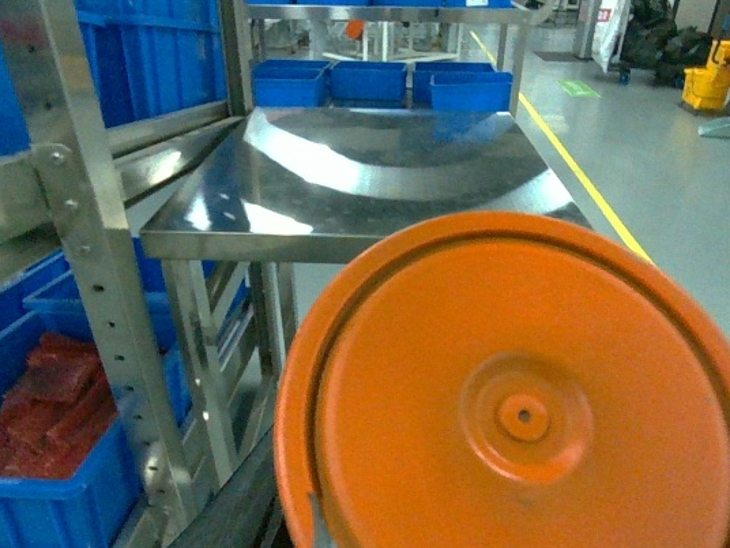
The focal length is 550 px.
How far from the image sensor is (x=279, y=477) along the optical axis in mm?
68

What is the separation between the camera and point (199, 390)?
77.8cm

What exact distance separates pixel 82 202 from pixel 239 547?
0.559 metres

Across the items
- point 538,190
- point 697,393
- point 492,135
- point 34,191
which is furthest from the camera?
point 492,135

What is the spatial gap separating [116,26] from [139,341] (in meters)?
0.489

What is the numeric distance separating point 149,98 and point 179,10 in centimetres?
19.8

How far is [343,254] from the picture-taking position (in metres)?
0.662

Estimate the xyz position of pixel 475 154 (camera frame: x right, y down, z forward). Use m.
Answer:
(0.187, -0.201, 0.922)

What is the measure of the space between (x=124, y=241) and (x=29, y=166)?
0.121 metres

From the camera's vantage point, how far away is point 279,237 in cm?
65.5

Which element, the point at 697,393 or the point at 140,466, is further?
the point at 140,466

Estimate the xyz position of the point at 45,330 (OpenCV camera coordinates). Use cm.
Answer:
(-64.5, 11.5, 110.3)

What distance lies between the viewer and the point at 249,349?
1406 millimetres

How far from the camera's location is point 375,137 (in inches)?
39.54

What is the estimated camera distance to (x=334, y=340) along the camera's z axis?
2.63 inches

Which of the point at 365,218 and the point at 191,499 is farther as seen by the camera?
the point at 191,499

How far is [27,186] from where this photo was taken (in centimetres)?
51.7
